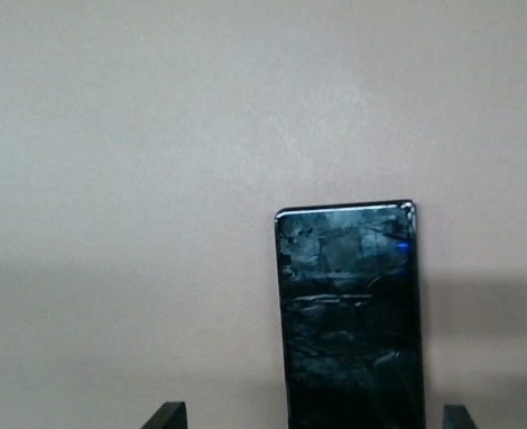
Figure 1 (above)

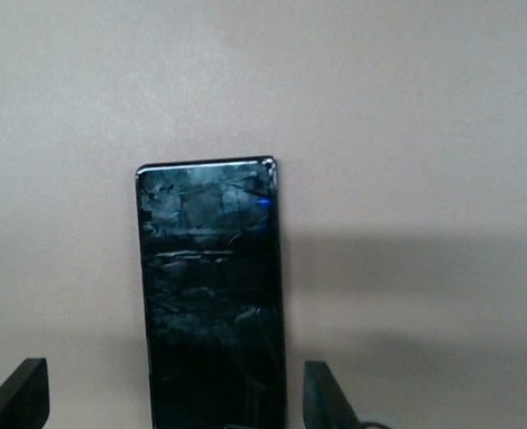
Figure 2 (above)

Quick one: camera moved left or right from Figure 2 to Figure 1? Left.
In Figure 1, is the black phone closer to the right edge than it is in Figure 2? Yes.
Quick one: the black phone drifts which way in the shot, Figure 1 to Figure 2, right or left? Left.
